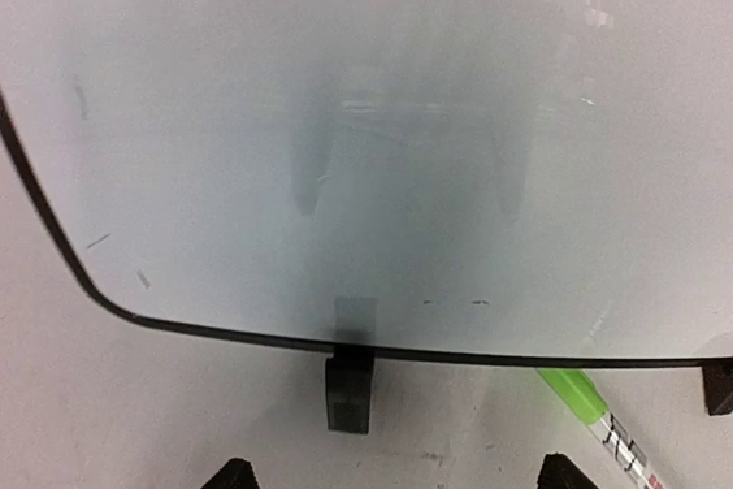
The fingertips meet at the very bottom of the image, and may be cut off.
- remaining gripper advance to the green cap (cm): 5.0
